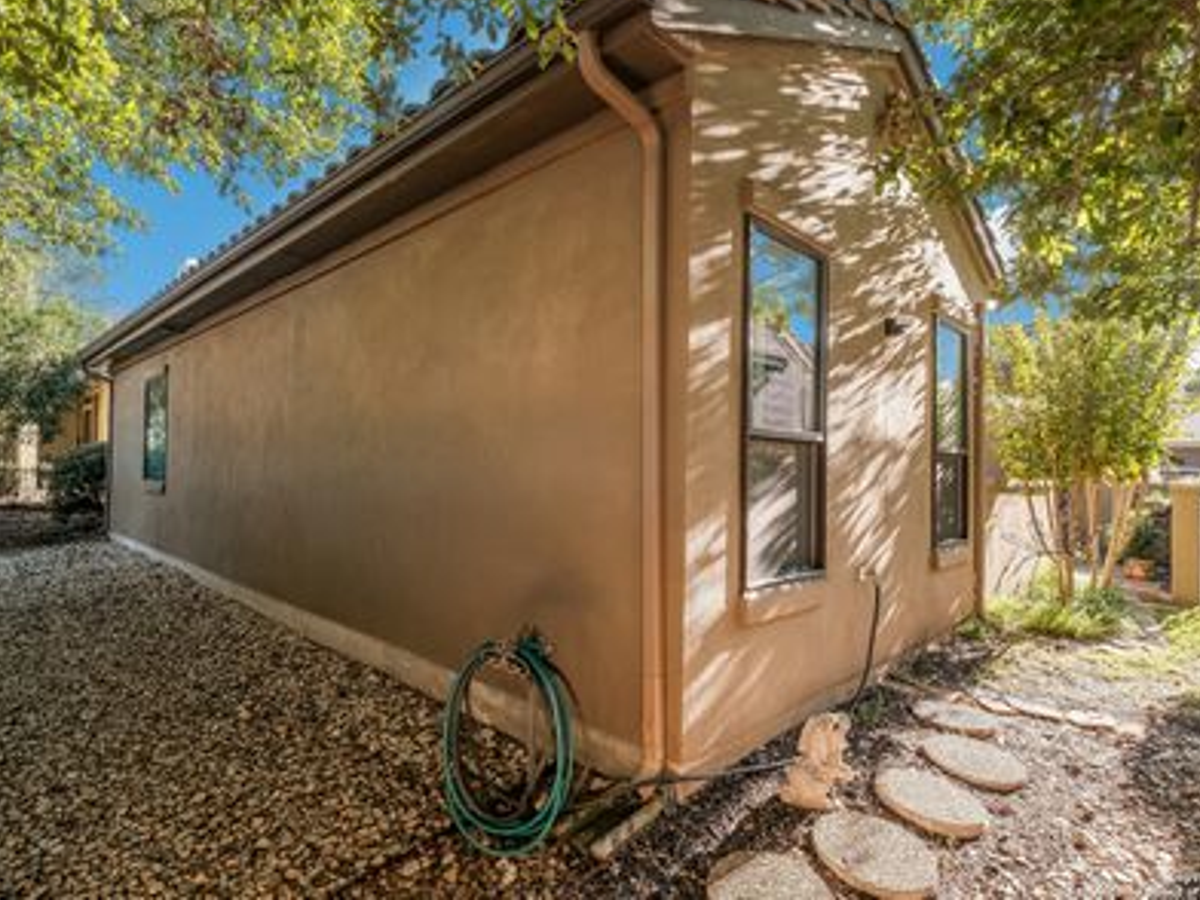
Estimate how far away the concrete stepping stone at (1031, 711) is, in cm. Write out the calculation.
Edge pixels: (1008, 703), (1064, 715)
Real size ≈ 36.1 cm
Size in pixels = √((1064 − 1008)² + (715 − 703)²) = 57 px
Focal length ≈ 640 px
Distance from the camera = focal length × real size / size in pixels = 640 × 36.1 / 57 = 405.3 cm
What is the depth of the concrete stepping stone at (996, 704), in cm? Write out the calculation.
Edge pixels: (973, 691), (1017, 715)
Real size ≈ 31.6 cm
Size in pixels = √((1017 − 973)² + (715 − 691)²) = 50 px
Distance from the camera = focal length × real size / size in pixels = 640 × 31.6 / 50 = 404.5 cm
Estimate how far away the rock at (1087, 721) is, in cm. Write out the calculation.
Edge pixels: (1065, 716), (1116, 725)
Real size ≈ 31.0 cm
Size in pixels = √((1116 − 1065)² + (725 − 716)²) = 52 px
Distance from the camera = focal length × real size / size in pixels = 640 × 31.0 / 52 = 381.5 cm
